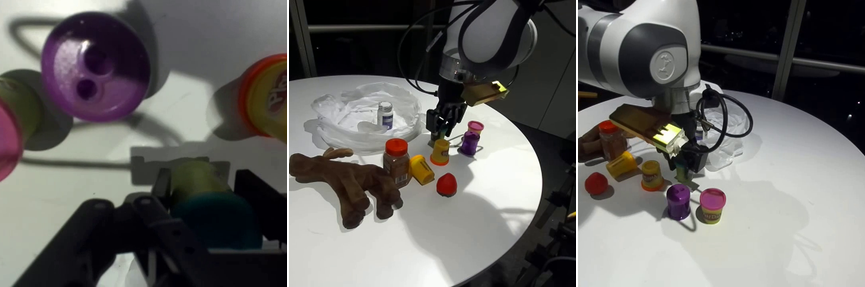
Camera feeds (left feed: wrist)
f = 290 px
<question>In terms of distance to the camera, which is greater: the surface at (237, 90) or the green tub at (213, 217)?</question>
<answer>The surface at (237, 90).</answer>
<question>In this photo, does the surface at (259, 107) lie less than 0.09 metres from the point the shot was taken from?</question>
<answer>Nope.</answer>
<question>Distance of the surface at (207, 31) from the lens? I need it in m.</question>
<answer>About 0.17 metres.</answer>
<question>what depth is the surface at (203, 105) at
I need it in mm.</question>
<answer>About 182 millimetres.</answer>
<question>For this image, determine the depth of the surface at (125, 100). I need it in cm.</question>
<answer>About 12 centimetres.</answer>
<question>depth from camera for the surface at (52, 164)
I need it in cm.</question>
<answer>About 20 centimetres.</answer>
